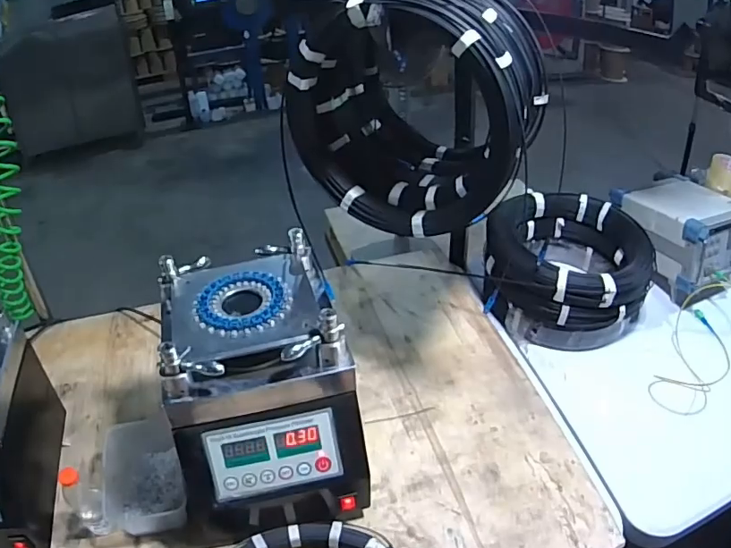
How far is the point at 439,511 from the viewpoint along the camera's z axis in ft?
2.280

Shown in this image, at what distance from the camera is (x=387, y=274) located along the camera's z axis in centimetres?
112.4

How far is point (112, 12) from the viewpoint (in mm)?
3517

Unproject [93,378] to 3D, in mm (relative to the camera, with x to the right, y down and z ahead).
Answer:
(-495, 193, 911)

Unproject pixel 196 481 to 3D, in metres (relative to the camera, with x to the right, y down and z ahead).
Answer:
(-0.195, 0.247, 0.597)

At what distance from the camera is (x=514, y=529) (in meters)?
0.666

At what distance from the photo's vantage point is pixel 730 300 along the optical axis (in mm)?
1064

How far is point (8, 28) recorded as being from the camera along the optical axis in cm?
353.1

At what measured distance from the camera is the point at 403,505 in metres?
0.707

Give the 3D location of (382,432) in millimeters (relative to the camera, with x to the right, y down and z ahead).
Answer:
(30, 241, 817)

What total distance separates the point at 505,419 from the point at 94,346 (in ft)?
2.535

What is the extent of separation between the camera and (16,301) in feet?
3.218

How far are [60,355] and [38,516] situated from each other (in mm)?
411

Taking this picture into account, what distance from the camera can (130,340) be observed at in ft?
3.262
